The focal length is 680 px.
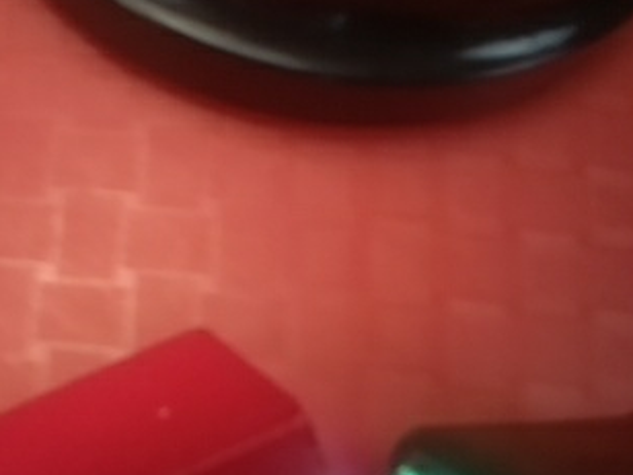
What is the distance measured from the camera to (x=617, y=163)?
0.087 metres

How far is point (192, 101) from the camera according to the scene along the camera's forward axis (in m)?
0.075

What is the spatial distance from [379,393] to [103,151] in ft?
0.127

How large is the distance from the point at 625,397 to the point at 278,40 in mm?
54

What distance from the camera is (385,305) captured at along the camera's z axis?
0.075 metres

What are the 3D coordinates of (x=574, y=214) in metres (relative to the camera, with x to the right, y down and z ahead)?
(0.029, -0.002, 0.083)

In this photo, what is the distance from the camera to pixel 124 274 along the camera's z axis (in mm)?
68

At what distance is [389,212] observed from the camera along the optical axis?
0.078 meters

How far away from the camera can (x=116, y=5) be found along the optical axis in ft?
0.224

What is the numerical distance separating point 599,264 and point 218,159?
44 millimetres

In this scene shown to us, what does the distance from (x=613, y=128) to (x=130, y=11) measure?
2.26 inches

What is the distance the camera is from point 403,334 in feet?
0.245

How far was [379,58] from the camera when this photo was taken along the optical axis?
0.072m

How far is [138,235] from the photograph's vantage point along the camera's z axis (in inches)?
2.75

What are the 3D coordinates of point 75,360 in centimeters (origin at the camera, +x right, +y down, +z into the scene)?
(-2.4, 1.2, 6.5)

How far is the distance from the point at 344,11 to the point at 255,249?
25 millimetres

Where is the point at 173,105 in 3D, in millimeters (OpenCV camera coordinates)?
(-15, -15, 74)

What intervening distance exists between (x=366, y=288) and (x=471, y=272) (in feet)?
0.039
